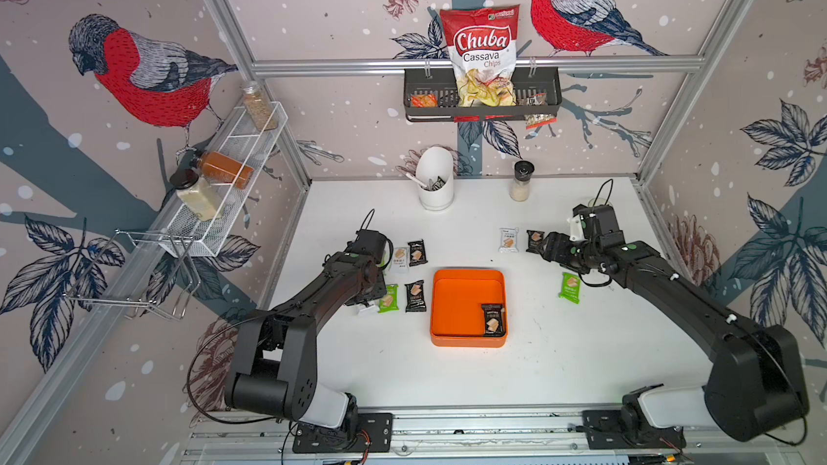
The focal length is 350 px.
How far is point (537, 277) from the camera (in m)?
0.98
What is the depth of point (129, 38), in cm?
63.1
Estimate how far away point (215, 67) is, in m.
0.84
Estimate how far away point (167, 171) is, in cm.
70.9
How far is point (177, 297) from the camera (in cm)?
65.3
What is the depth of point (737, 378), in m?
0.41
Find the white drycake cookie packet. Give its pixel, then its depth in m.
(509, 235), 1.054 m
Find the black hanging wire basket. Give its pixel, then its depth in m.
(429, 95), 0.918 m
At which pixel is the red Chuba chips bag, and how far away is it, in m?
(482, 41), 0.818 m
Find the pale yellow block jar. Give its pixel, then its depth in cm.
(194, 190), 65.6 cm
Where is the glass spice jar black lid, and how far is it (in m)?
(520, 189), 1.134 m
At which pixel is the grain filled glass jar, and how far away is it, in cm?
(264, 119), 86.3 cm
